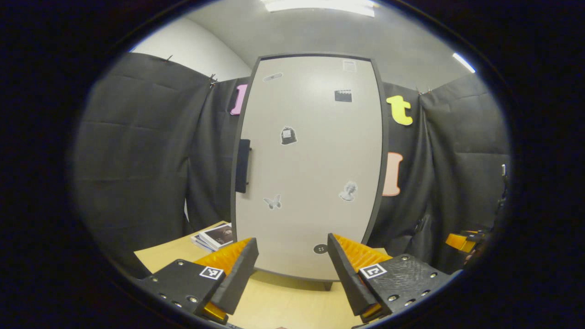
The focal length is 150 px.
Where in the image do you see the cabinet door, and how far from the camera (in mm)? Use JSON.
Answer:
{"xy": [310, 164], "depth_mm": 342}

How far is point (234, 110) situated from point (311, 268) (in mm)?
1206

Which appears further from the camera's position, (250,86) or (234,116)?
(234,116)

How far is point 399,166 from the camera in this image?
70.8 centimetres

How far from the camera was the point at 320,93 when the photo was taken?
336 mm

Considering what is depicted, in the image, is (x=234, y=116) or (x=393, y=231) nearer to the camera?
(x=393, y=231)

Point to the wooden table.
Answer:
(283, 307)

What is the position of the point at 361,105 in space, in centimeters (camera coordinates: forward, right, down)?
(31.5, 17.4, -16.9)

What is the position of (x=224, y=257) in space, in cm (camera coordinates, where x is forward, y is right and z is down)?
(9.0, -5.7, 8.8)

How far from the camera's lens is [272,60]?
37.1 cm

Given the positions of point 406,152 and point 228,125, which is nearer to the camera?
point 406,152

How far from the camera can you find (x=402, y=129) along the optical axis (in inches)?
28.13

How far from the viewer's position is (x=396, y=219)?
2.189ft

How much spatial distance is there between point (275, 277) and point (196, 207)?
91.1 cm

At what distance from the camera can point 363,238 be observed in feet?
1.009

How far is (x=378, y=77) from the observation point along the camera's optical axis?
0.298 meters

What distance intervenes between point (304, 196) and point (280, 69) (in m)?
0.424

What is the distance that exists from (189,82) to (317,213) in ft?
4.994

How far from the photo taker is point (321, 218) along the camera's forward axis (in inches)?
13.27
